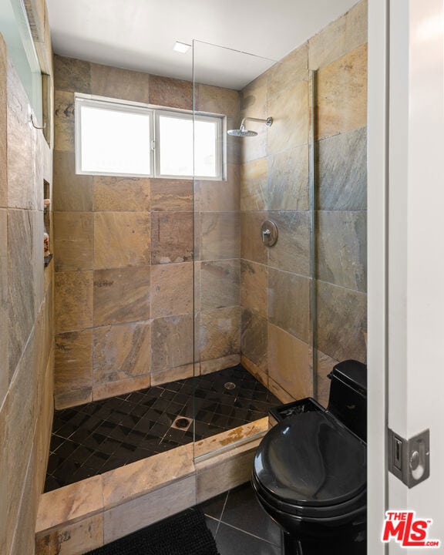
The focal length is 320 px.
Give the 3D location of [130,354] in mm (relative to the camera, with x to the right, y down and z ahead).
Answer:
(-729, 612, 2562)

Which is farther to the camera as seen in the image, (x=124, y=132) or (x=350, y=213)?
(x=124, y=132)

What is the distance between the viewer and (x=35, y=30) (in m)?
1.33

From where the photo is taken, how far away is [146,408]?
234 centimetres

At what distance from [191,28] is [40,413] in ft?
7.31

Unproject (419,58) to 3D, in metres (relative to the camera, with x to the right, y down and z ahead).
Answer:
(0.29, -0.32, 0.47)

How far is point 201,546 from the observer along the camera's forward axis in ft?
4.66

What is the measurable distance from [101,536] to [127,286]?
155 centimetres

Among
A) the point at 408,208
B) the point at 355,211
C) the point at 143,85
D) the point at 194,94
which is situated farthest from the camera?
the point at 143,85

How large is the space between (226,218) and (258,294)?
61 centimetres

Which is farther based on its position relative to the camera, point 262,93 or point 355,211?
point 262,93

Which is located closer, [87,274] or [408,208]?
[408,208]

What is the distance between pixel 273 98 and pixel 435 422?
2207mm

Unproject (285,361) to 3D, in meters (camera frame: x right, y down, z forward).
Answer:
(0.44, 0.58, 2.24)

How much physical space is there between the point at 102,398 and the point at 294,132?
7.72ft

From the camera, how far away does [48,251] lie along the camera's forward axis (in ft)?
5.85

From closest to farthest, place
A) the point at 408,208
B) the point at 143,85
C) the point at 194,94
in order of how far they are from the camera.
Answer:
1. the point at 408,208
2. the point at 194,94
3. the point at 143,85

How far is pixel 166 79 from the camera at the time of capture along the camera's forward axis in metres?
2.50

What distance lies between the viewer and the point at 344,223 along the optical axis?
1783mm

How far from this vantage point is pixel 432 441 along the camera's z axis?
55cm

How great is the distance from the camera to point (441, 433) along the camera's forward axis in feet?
1.84

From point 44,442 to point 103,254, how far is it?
1.28 metres

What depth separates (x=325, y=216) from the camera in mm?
1921
